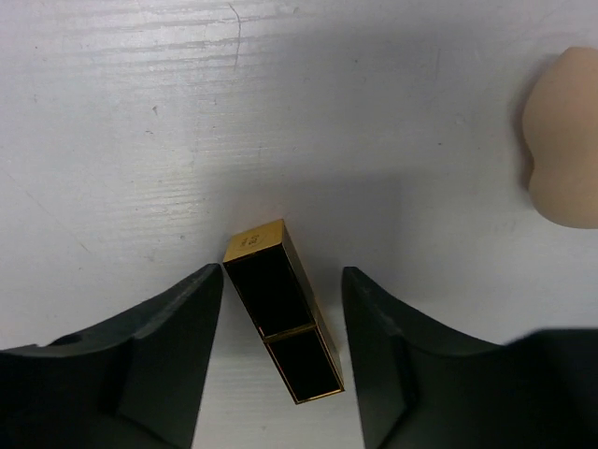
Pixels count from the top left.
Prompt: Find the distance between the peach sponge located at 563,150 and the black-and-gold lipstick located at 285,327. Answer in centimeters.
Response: 10.9 centimeters

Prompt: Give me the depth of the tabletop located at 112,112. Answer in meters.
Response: That's 0.127 meters.

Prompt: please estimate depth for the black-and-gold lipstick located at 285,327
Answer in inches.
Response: Depth: 5.5 inches.

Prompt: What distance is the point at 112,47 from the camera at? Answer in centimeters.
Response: Around 11.8 centimeters.

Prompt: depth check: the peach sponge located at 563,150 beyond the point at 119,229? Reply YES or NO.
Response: NO

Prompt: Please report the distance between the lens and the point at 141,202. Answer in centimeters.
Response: It's about 14.0 centimeters away.

